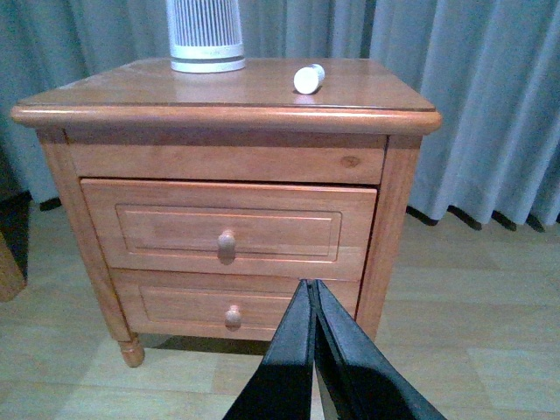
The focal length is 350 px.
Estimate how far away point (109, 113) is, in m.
0.381
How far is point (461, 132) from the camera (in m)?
0.919
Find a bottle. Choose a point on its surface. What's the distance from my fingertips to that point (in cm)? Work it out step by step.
Where the fingertips would meet: pixel (307, 292), depth ≈ 10.0 cm
Bottle: pixel (309, 79), depth ≈ 40.7 cm
Ahead = object depth - fingertip depth = 40.7 - 10.0 = 30.7 cm
Right of the fingertips ≈ 2.6 cm
Down from the fingertips ≈ -18.0 cm
Distance = sqrt(ahead^2 + right^2 + down^2) = sqrt(30.7^2 + 2.6^2 + (-18.0)^2) = 35.7 cm
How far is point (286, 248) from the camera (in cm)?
47.0
